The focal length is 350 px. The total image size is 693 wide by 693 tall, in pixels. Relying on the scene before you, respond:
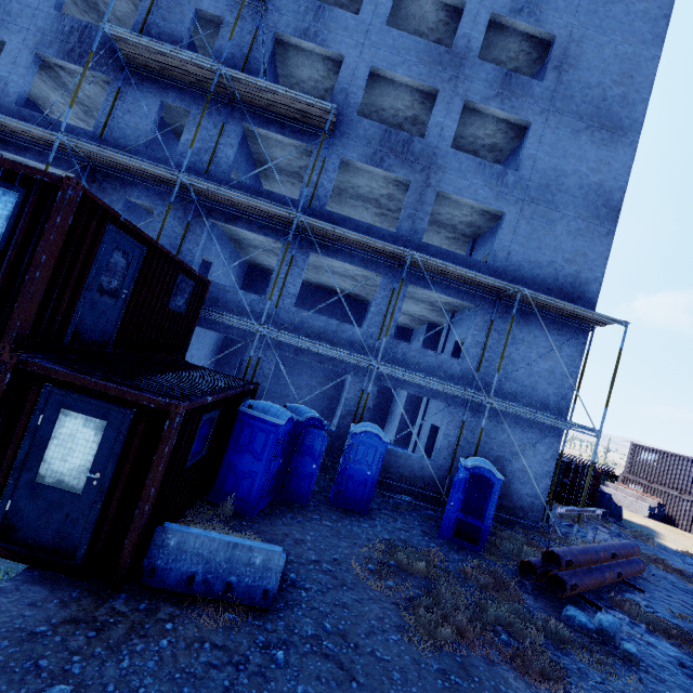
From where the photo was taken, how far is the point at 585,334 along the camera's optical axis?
1381cm

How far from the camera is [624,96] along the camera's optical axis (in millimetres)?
14508

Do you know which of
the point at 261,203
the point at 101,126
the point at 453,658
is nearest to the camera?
the point at 453,658

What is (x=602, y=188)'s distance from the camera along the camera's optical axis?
14211 millimetres

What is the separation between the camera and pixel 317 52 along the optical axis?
552 inches

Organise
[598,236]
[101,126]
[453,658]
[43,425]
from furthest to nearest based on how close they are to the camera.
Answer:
[598,236] > [101,126] > [453,658] > [43,425]

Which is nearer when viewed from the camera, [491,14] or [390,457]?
[390,457]

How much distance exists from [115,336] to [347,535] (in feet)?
22.5

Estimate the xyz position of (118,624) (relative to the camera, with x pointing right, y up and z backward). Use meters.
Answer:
(-2.78, -3.38, -4.22)

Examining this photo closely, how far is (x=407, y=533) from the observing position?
9625mm

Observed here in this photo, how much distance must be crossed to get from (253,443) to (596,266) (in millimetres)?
14663

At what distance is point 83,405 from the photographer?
4.85 meters

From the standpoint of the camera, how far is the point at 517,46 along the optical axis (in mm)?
15797

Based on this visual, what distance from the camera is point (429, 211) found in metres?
13.7

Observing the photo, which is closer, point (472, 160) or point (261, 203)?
point (261, 203)

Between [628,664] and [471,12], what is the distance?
21.3 m

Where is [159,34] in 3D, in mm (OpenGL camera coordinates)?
(-7185, 12016, -13328)

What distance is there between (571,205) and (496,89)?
18.5ft

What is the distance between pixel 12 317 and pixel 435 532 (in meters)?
10.9

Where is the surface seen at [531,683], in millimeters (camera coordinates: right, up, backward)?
(2864, -5232, -5375)

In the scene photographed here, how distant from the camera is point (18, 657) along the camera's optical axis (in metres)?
3.52

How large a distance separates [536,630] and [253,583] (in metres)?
5.76
